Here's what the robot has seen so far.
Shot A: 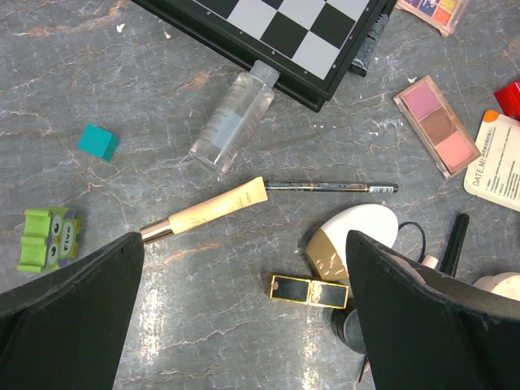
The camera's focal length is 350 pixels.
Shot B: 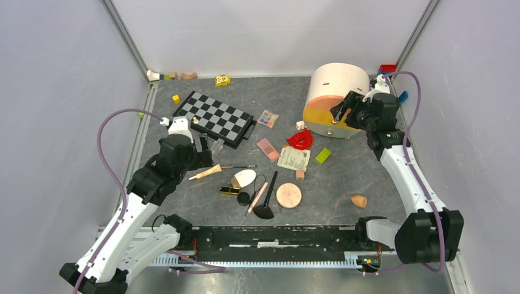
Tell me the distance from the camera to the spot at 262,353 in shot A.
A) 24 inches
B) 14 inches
B
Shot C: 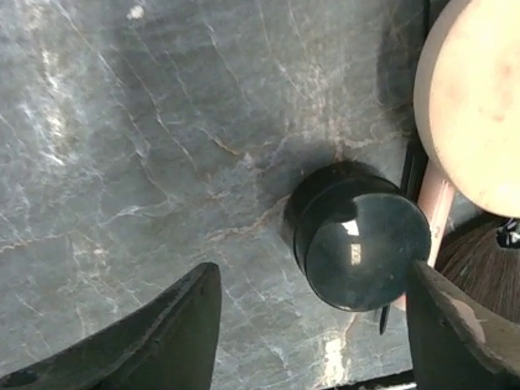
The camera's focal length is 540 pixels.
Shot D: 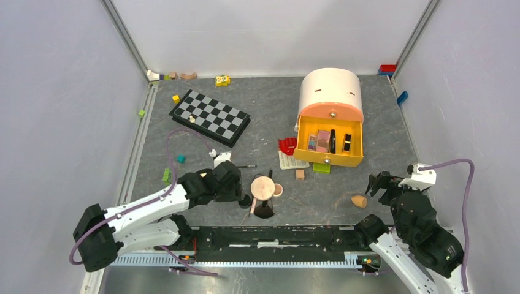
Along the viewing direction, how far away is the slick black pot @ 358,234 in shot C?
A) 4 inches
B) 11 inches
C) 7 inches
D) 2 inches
C
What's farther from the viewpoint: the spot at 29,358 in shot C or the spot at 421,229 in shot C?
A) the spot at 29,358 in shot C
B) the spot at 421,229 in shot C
A
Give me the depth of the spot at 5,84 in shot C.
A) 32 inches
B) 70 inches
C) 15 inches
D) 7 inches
D
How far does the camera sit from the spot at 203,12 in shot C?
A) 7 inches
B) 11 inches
A
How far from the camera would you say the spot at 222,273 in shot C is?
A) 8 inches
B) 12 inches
A
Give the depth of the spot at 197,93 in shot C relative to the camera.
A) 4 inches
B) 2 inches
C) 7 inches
C
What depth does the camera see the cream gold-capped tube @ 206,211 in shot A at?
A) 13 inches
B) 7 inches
A
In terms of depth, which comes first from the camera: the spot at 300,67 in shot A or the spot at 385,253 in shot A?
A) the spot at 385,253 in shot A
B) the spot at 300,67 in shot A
A
